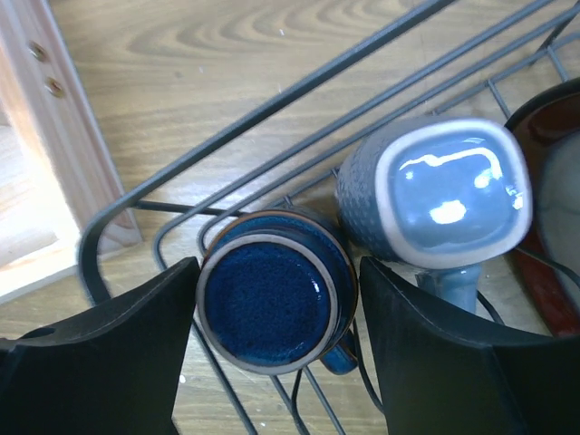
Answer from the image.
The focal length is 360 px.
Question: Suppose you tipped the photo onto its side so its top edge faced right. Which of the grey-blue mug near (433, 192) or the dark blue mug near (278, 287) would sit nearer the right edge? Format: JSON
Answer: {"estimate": "the grey-blue mug"}

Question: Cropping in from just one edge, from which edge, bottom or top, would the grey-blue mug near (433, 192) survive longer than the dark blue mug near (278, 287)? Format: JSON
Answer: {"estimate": "bottom"}

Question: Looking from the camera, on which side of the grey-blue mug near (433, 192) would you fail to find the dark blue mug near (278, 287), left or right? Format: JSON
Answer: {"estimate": "right"}

